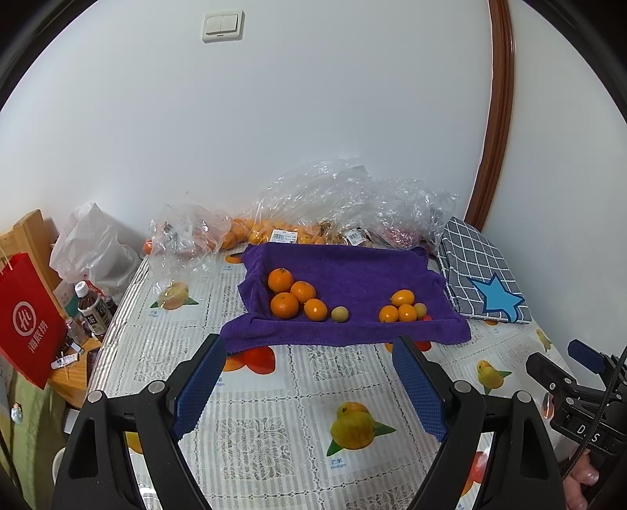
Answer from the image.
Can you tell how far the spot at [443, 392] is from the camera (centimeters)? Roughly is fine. 7 centimeters.
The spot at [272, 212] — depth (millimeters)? 532 millimeters.
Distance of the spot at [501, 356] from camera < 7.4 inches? No.
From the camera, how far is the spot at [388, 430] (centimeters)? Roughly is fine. 23 centimeters.
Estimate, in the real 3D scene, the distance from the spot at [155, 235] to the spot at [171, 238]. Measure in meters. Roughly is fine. 0.04 meters.
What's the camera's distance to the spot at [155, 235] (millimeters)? 392 millimeters.
